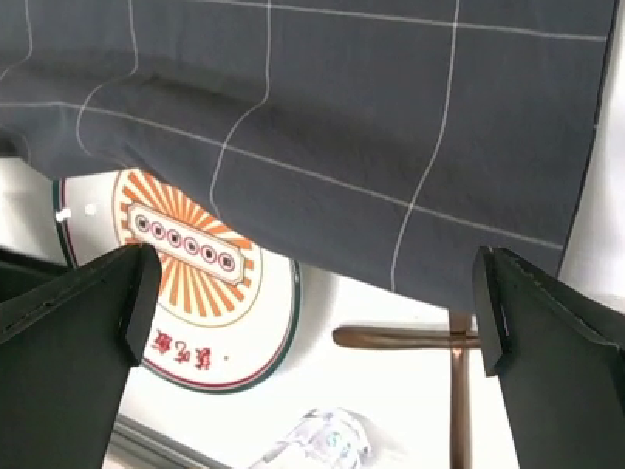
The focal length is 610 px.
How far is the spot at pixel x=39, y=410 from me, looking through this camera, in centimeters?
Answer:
roughly 10 cm
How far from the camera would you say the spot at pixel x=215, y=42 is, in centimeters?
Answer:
roughly 32 cm
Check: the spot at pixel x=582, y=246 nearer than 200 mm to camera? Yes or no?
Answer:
no
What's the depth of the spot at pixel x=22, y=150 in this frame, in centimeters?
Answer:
roughly 40 cm
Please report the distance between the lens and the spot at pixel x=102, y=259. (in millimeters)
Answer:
roughly 134 mm
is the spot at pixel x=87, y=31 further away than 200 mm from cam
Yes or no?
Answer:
yes
